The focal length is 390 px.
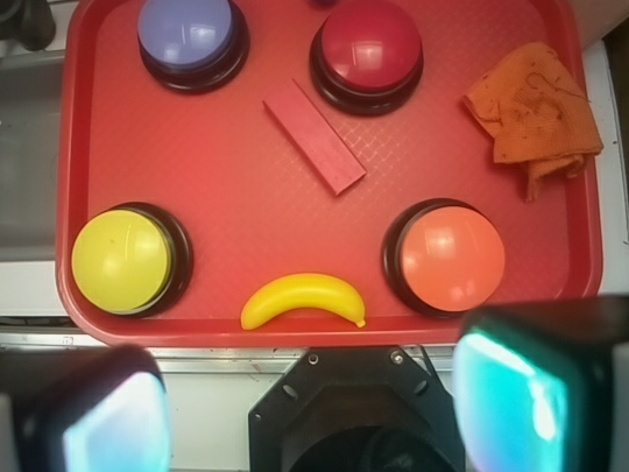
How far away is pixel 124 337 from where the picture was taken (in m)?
0.289

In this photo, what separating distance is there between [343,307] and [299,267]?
0.049 m

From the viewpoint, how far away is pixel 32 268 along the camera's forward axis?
0.322m

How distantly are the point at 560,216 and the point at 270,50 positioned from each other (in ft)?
0.924

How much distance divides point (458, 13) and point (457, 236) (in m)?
0.205

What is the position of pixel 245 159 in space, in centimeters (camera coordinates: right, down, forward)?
(-5.7, -6.3, 31.7)

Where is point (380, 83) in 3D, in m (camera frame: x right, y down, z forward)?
(0.050, -0.117, 0.290)

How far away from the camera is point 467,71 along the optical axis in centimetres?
32.1

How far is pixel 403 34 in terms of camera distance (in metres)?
0.285

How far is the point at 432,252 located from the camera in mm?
268

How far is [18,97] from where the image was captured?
0.331 meters

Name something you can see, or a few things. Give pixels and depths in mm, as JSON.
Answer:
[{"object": "toy banana", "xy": [303, 297], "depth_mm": 286}]

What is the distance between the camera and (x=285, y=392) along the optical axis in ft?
0.967

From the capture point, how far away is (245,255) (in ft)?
1.020

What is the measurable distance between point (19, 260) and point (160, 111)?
18.1 centimetres
